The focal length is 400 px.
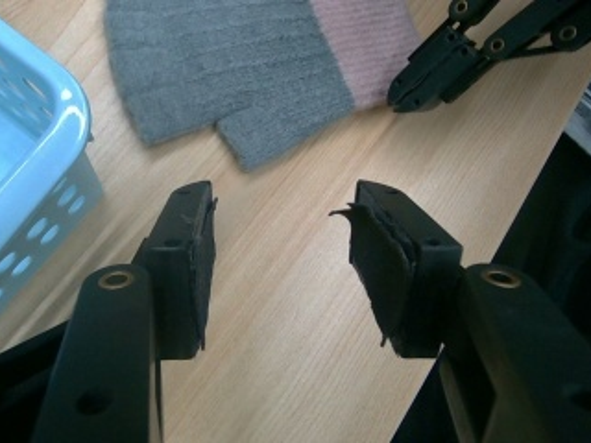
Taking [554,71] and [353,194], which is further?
[554,71]

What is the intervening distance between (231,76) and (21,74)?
0.360 ft

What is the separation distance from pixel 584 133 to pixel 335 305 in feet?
0.635

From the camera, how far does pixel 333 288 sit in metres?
0.193

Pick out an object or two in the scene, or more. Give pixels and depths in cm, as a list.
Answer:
- glove (235, 63): 20.2 cm

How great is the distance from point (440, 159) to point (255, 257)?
0.115m

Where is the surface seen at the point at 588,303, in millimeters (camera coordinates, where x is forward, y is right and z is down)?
(235, 160, 45)

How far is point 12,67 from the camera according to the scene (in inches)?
4.11

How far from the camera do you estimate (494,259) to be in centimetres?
22.6

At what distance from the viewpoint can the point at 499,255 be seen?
8.91 inches

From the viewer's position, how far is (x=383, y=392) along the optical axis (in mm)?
189

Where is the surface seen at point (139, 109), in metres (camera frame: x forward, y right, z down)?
(0.178, -0.072, -0.051)

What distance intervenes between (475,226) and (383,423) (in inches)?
4.36

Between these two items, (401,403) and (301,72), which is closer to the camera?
(401,403)

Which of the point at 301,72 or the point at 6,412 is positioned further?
the point at 301,72

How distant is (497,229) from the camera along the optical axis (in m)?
0.224

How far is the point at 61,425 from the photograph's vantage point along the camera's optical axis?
0.150ft

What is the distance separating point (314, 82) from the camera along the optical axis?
213mm
